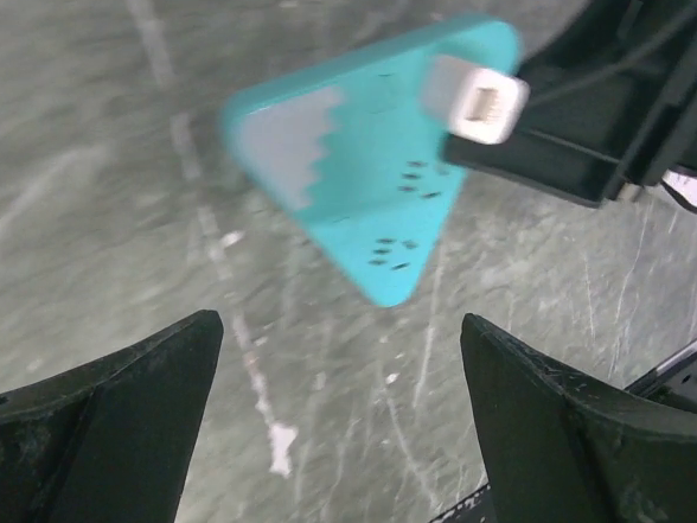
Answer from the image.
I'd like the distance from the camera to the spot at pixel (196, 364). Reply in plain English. The spot at pixel (196, 364) is at a depth of 132 millimetres.
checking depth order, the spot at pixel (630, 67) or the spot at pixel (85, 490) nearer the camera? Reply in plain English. In this photo, of the spot at pixel (630, 67) and the spot at pixel (85, 490), the one closer to the camera is the spot at pixel (85, 490).
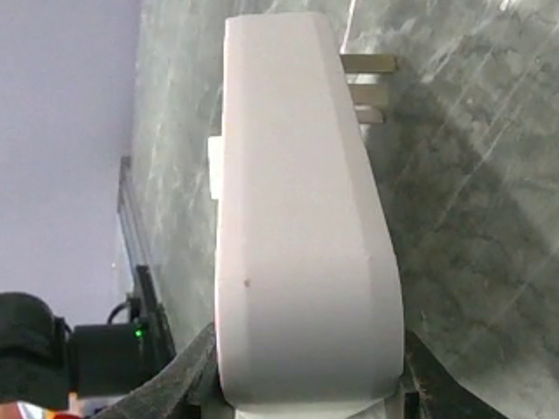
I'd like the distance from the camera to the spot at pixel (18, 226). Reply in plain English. The spot at pixel (18, 226) is at a depth of 812 millimetres.
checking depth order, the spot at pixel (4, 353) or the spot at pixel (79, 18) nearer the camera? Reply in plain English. In this photo, of the spot at pixel (4, 353) and the spot at pixel (79, 18), the one closer to the camera is the spot at pixel (4, 353).
